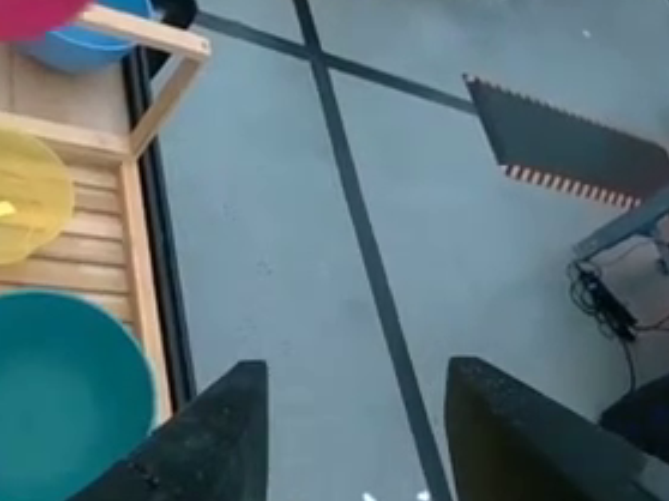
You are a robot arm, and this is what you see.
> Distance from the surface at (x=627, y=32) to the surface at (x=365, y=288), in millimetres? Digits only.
3172
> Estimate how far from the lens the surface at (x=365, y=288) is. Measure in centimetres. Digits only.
214.3
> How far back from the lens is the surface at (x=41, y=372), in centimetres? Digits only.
53.0
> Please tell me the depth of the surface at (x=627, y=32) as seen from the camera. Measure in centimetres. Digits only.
453.7
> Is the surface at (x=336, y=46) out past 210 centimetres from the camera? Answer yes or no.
yes
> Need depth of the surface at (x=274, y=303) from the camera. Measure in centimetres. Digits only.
191.2
